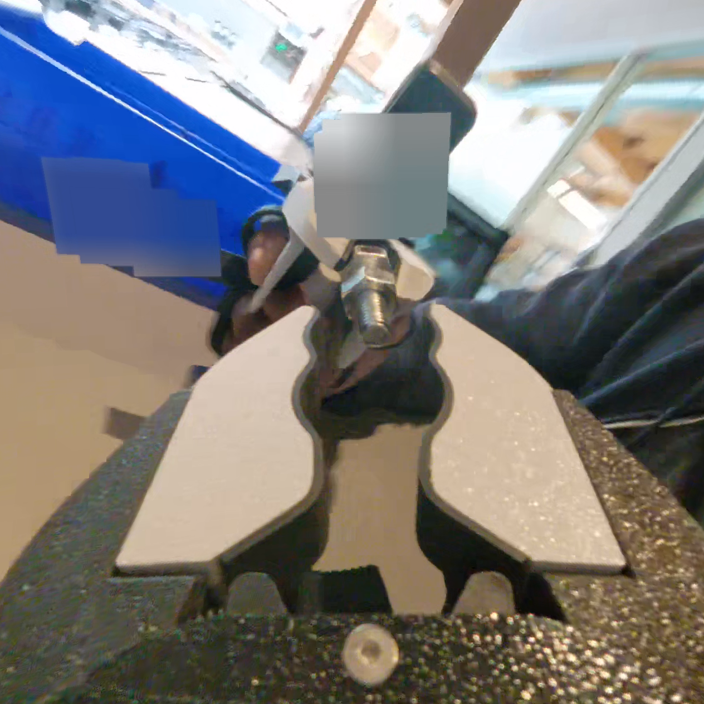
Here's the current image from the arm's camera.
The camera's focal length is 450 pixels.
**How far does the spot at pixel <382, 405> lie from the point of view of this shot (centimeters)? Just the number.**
38.4

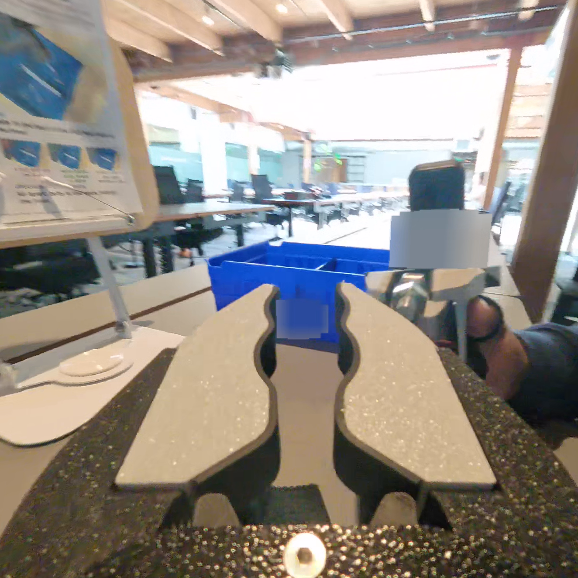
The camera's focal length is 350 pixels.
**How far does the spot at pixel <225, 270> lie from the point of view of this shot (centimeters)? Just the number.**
49.7

